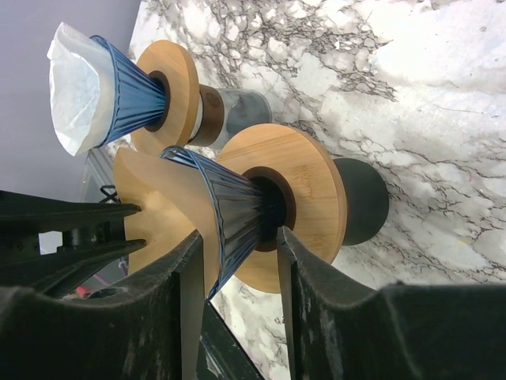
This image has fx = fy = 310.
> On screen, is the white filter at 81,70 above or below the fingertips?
above
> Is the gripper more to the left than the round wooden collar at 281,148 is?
yes
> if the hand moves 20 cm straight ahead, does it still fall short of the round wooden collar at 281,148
no
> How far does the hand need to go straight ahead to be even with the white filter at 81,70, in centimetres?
14.4 cm
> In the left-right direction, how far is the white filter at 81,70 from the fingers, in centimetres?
left: 12.8 cm
